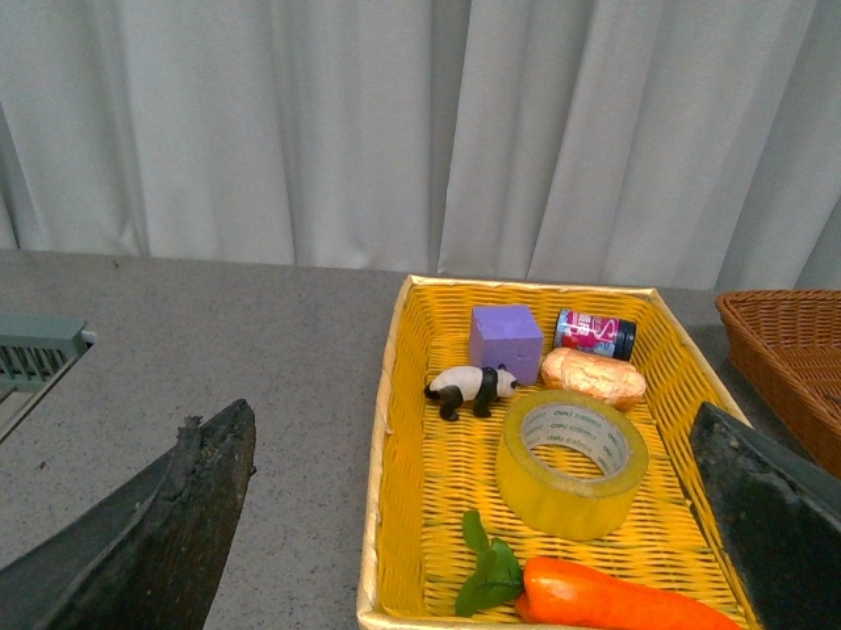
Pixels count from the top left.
1. To group a napkin with the brown basket near (783, 334), which side of the photo, right or left, should it be placed on?
right
2. Which vertical rule-of-thirds line is the tape nearer to: left or right?
right
